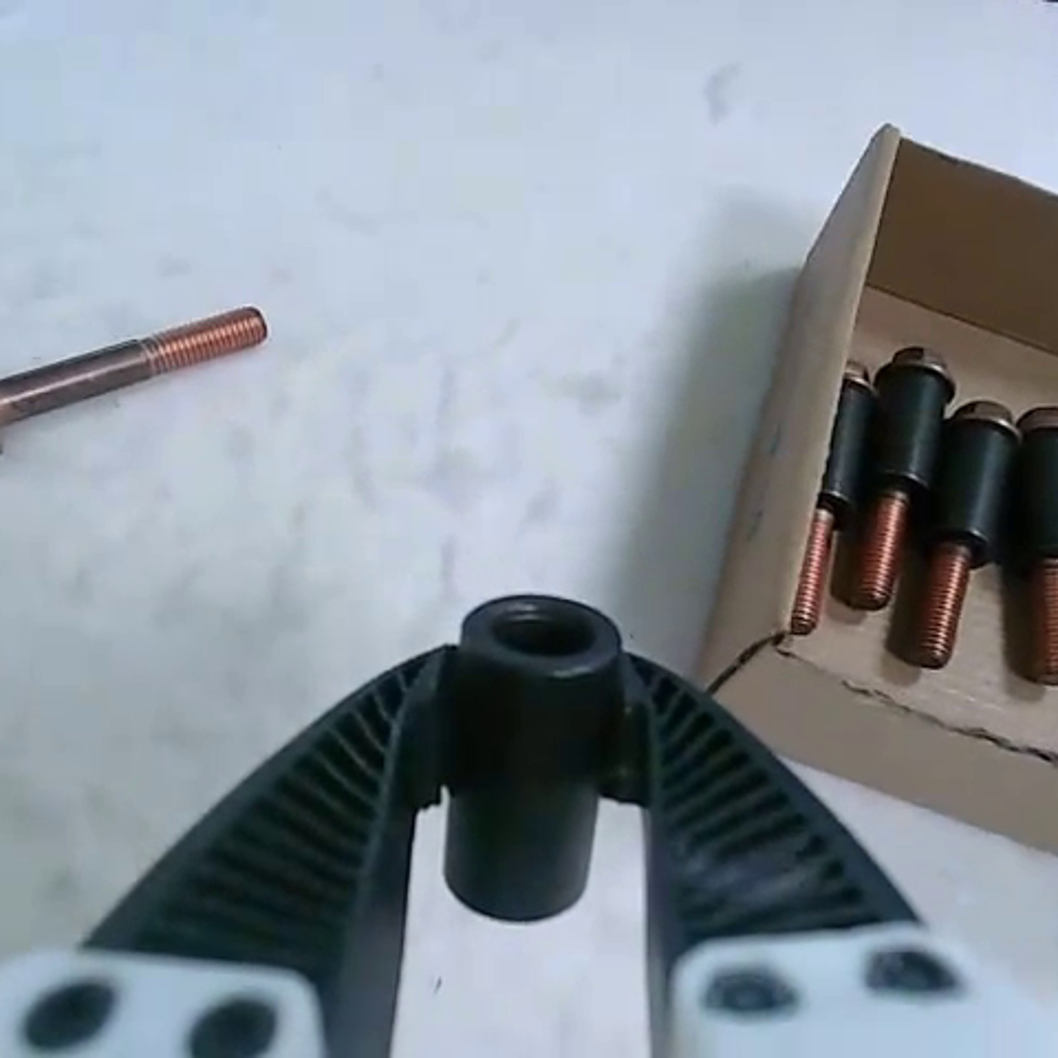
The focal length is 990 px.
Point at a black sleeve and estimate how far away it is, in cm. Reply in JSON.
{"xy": [521, 757], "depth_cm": 12.2}
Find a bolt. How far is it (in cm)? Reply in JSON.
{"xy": [89, 375], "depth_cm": 22.5}
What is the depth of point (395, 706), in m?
0.121
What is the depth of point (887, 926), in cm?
8.3
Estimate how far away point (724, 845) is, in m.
0.094
